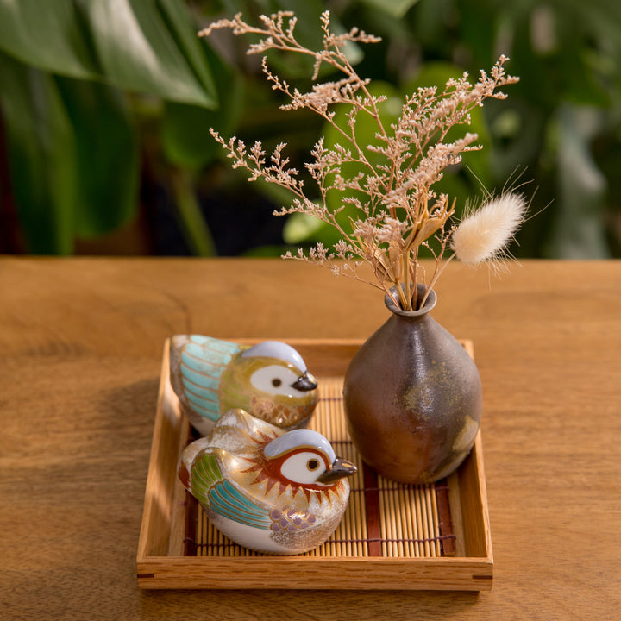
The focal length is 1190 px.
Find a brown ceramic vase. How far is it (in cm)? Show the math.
Location: (412, 397)
Endpoints: (416, 483), (419, 285)
Apparent size = sqrt((419 - 416)^2 + (483 - 285)^2) = 198 px
Real size ≈ 9.1 cm
Distance = focal length * real size / apparent size = 1190 * 9.1 / 198 = 54.7 cm
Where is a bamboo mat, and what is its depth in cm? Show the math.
Location: (366, 510)
Endpoints: (188, 504), (449, 510)
Apparent size = sqrt((449 - 188)^2 + (510 - 504)^2) = 261 px
Real size ≈ 12.7 cm
Distance = focal length * real size / apparent size = 1190 * 12.7 / 261 = 57.9 cm
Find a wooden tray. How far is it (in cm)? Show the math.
Location: (361, 538)
Endpoints: (144, 504), (488, 528)
Apparent size = sqrt((488 - 144)^2 + (528 - 504)^2) = 345 px
Real size ≈ 16.4 cm
Distance = focal length * real size / apparent size = 1190 * 16.4 / 345 = 56.6 cm
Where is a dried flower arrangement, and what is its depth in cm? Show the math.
Location: (389, 179)
Endpoints: (236, 16), (472, 262)
Apparent size = sqrt((472 - 236)^2 + (262 - 16)^2) = 341 px
Real size ≈ 14.5 cm
Distance = focal length * real size / apparent size = 1190 * 14.5 / 341 = 50.6 cm
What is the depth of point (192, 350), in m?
0.585
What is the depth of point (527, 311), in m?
0.715
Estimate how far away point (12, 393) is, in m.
0.658
